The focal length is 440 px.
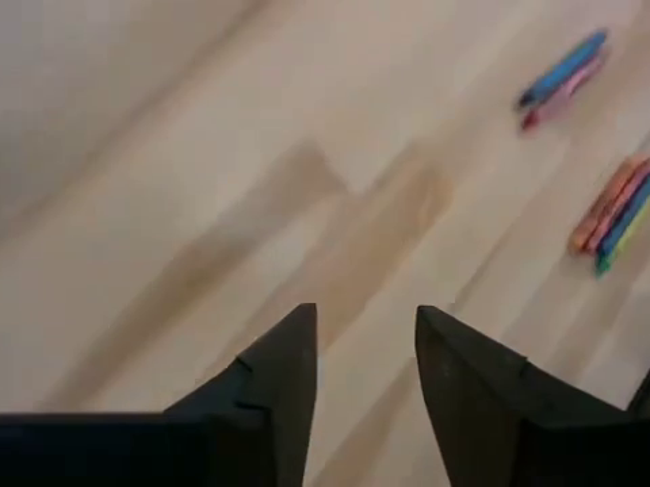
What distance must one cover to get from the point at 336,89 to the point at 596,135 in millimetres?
198

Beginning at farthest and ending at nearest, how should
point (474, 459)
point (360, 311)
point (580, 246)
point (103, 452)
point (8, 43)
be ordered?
point (580, 246) → point (360, 311) → point (8, 43) → point (474, 459) → point (103, 452)

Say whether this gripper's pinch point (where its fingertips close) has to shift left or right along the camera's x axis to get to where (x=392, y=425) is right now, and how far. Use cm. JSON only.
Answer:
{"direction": "right", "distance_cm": 2.7}

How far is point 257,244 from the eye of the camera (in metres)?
0.210

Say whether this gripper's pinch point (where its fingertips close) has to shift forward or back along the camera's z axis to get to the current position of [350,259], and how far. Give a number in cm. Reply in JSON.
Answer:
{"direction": "forward", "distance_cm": 12.0}

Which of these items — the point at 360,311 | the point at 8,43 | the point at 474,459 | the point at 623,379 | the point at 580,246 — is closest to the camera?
the point at 474,459

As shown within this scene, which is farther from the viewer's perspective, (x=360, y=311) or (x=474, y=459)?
(x=360, y=311)

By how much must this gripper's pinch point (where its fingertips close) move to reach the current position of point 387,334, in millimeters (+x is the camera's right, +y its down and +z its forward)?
(24, 30, 132)

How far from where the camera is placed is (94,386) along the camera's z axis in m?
0.185

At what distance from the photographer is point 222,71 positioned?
19.8cm

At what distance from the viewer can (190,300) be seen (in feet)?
0.651

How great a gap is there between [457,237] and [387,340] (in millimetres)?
73

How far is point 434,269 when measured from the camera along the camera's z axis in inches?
9.89

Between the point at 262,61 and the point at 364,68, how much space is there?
0.179 ft

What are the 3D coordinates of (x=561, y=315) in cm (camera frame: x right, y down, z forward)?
(16.1, 4.9, 29.6)

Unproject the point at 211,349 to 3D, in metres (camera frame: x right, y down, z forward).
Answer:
(-0.053, 0.049, 0.204)

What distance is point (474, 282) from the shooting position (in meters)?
0.264

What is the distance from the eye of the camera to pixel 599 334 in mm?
313

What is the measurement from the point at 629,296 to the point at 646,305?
0.023 meters

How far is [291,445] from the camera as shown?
7.0cm

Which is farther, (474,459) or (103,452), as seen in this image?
(474,459)

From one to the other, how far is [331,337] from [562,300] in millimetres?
173

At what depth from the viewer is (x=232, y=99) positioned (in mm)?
201

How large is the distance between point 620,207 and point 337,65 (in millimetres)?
231

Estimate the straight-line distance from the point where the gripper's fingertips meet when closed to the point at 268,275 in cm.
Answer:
11.0

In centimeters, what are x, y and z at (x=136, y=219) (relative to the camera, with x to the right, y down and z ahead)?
(-8.1, -1.0, 18.8)

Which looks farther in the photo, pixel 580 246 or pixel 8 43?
pixel 580 246
